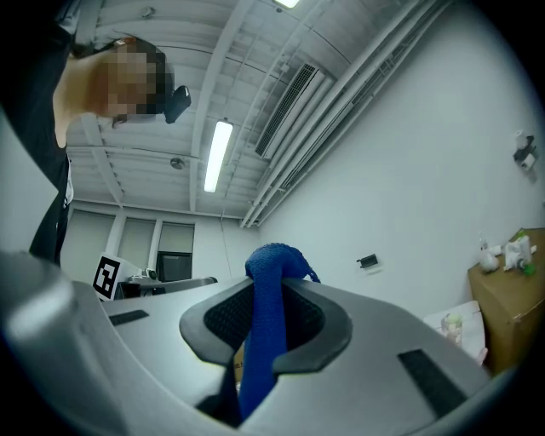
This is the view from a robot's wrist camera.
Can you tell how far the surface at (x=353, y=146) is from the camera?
1.30 metres.

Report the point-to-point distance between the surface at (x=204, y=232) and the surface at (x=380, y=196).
3.06 metres.

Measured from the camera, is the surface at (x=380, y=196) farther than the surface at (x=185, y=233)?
No.

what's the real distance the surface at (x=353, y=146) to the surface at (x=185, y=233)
3.43 metres.

